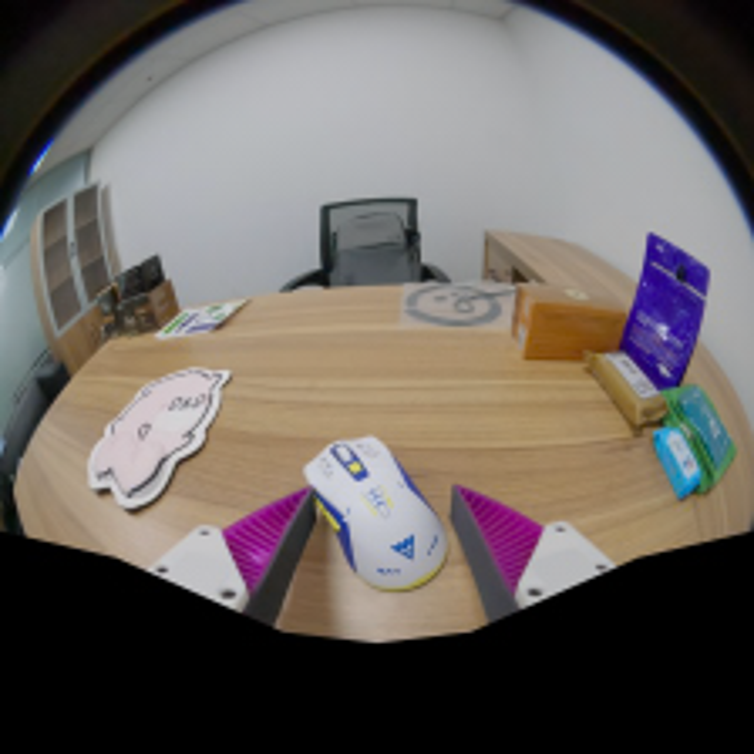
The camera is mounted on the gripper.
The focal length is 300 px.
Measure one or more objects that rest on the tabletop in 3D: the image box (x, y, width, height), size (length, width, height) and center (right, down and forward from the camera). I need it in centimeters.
white computer mouse: [303, 438, 145, 151], [10.7, 5.9, 3.6], [-0.1, 8.7, 17.3] cm

